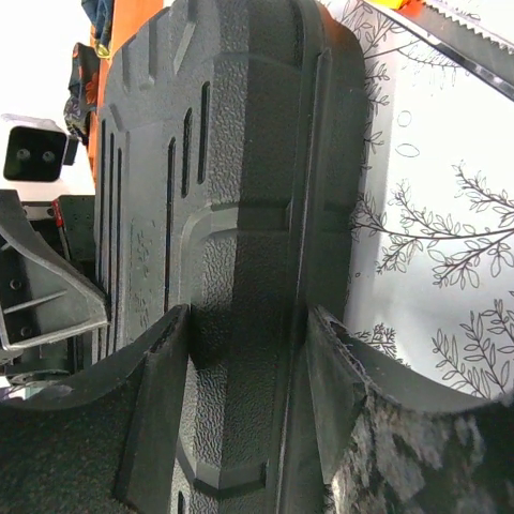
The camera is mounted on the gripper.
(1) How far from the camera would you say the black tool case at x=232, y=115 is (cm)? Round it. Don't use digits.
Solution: Twelve centimetres.
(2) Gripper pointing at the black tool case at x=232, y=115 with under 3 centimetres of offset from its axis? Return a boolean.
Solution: False
